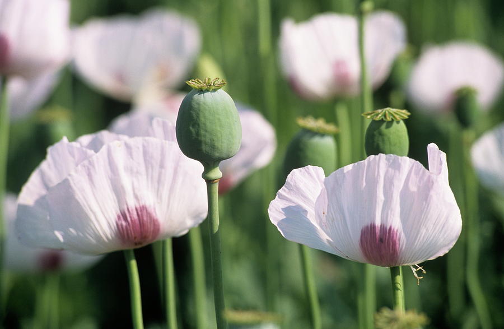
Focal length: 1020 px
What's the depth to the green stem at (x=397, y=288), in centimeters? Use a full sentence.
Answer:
The z-distance from the camera to the green stem at (x=397, y=288) is 50.3 centimeters.
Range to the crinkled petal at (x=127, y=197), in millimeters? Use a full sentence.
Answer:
From the lens, the crinkled petal at (x=127, y=197) is about 543 millimeters away.
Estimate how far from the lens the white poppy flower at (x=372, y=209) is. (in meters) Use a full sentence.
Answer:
The range from the camera to the white poppy flower at (x=372, y=209) is 0.506 meters.
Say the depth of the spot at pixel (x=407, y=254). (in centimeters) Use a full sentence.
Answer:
From where the picture was taken, the spot at pixel (x=407, y=254) is about 50.7 centimeters away.
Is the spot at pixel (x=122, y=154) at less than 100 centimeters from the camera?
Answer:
yes
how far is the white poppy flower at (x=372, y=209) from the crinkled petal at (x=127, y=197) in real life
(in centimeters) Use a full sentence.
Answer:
Going straight from the crinkled petal at (x=127, y=197) to the white poppy flower at (x=372, y=209) covers 13.1 centimeters.
